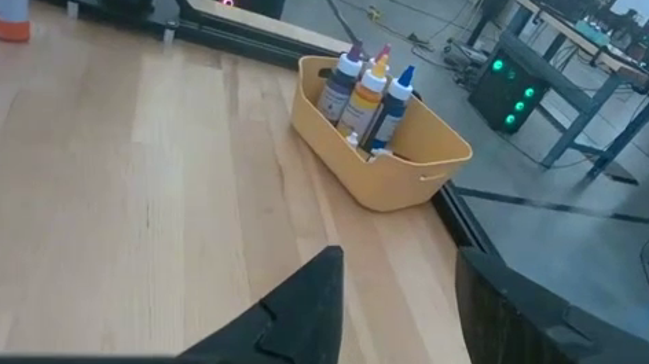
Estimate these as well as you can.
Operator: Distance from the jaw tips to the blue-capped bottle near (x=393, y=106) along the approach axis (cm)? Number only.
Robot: 43.7
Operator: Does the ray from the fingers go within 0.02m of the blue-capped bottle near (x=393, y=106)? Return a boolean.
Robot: False
